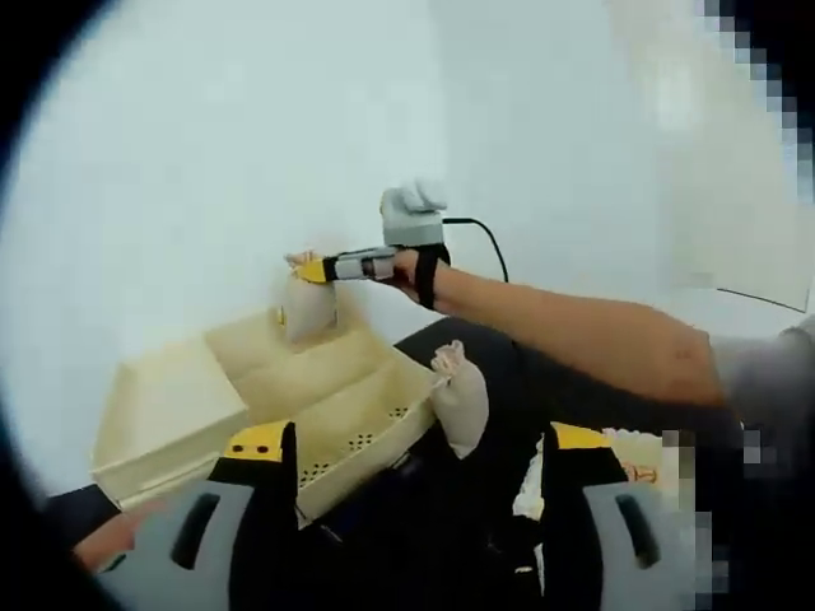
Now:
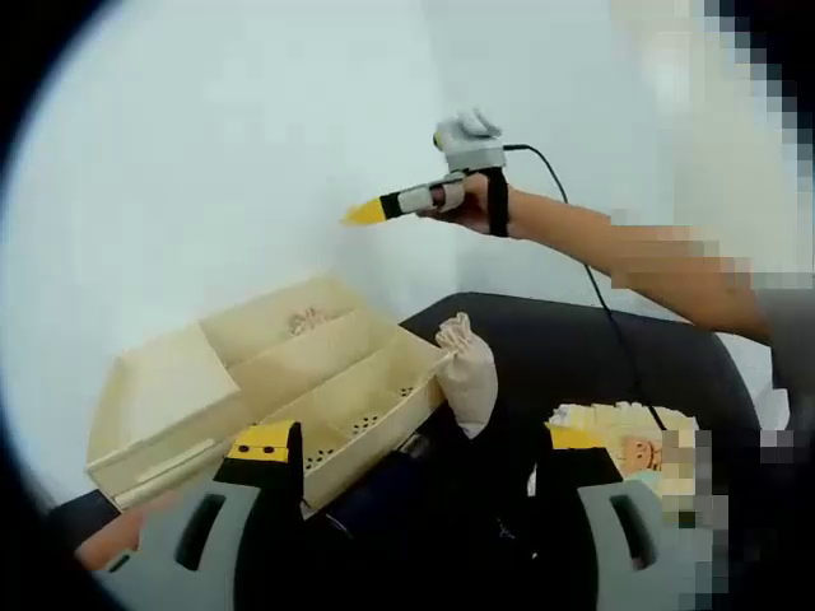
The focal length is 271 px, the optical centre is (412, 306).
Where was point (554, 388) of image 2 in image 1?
[543, 413]
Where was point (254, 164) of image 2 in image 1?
[262, 181]
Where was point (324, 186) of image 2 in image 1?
[328, 207]
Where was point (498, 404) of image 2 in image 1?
[488, 427]
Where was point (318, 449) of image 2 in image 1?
[314, 463]
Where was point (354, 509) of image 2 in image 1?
[349, 522]
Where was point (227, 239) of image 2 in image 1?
[232, 254]
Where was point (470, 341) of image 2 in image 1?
[463, 367]
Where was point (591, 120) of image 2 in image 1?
[591, 149]
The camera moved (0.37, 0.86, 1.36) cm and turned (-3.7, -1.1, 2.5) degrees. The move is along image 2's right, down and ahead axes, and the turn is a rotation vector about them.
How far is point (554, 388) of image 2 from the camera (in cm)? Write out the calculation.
Same point in image 1: (543, 413)
Lens distortion: too large to triangulate
Depth by eye ≈ 29.9 cm
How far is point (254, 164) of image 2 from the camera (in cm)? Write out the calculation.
Same point in image 1: (262, 181)
Lens distortion: too large to triangulate
Depth by eye ≈ 28.2 cm
